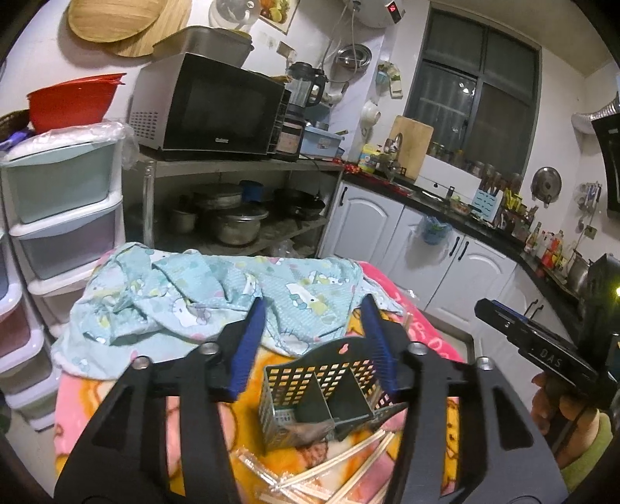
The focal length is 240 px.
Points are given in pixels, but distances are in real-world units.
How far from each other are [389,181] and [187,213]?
1.419m

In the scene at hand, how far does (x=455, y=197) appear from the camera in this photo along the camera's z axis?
1549mm

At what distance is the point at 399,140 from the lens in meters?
1.465

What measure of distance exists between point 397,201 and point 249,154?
92.8 centimetres

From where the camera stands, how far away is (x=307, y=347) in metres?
0.400

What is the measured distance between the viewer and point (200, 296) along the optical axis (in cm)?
39.1

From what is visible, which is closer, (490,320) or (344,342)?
(490,320)

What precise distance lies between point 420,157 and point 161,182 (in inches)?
68.45

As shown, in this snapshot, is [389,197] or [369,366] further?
[389,197]

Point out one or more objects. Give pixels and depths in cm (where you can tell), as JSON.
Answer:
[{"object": "crumpled light-blue printed cloth", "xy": [202, 298], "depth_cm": 38.5}, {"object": "perforated grey metal utensil caddy", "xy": [325, 399]}]

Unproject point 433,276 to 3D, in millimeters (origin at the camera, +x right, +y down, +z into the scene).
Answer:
(766, 181, 1332)

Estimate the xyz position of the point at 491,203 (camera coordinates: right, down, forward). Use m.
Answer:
(1.408, -0.339, 1.434)

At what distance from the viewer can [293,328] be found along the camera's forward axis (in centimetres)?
40.5

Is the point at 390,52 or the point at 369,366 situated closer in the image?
the point at 369,366

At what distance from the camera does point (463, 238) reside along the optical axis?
3.876 ft

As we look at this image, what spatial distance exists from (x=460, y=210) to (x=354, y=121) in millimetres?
987

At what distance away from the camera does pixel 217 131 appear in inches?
22.66

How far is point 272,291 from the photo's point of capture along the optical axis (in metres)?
0.467
